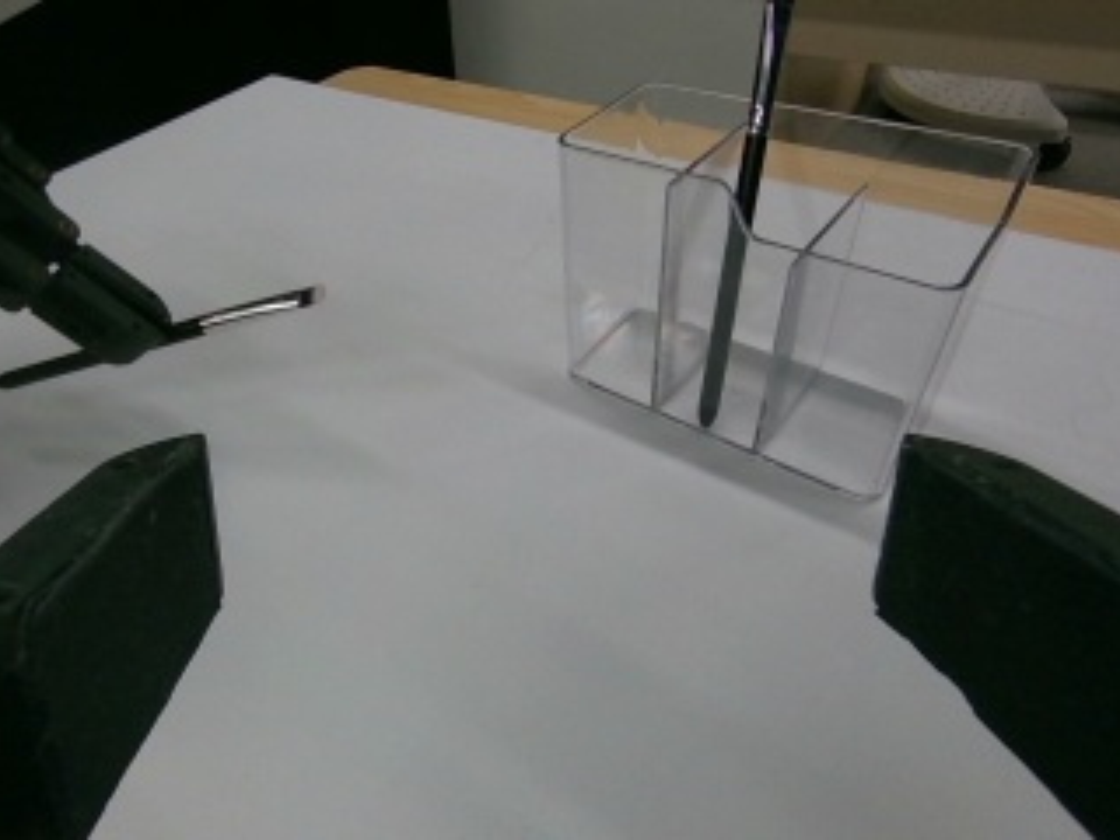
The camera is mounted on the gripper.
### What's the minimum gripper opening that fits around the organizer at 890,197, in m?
0.126 m

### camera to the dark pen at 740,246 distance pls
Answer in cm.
22.6 cm

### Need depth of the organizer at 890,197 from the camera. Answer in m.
0.245 m

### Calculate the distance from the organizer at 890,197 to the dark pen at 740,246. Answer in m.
0.062 m

